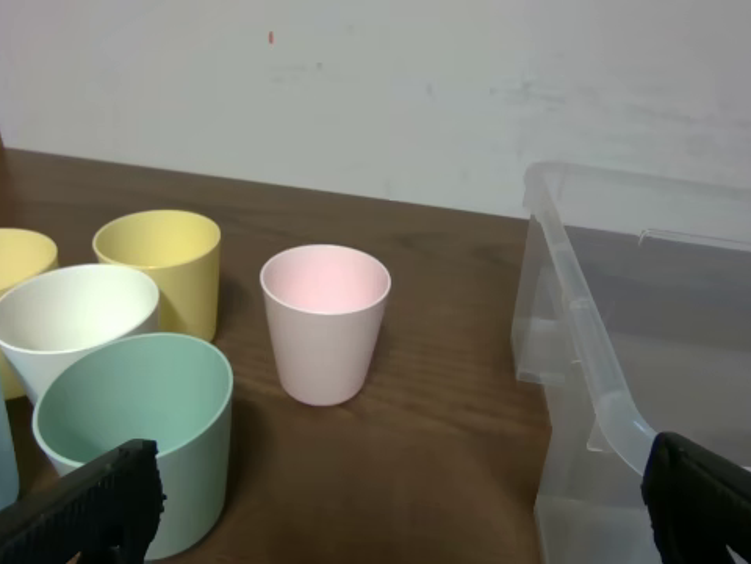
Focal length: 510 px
[request] If this image had been mistakenly mirrored left-to-right, on which side of the white cup at pixel x=82, y=306 would the pink cup at pixel x=324, y=282 appear, right or left?
[reply] left
[request] If I tell someone standing where the camera is to look left of the white cup at pixel x=82, y=306 to find the pink cup at pixel x=324, y=282, is that correct advice?
[reply] no
[request] Which of the pink cup at pixel x=324, y=282 or the green cup at pixel x=147, y=389 survives longer if the picture is cropped downward from its top?
[reply] the green cup
[request] If something struck the container at pixel x=700, y=328 on its right as seen in the photo, would the container at pixel x=700, y=328 move toward the middle or the edge of the frame?
[reply] the middle
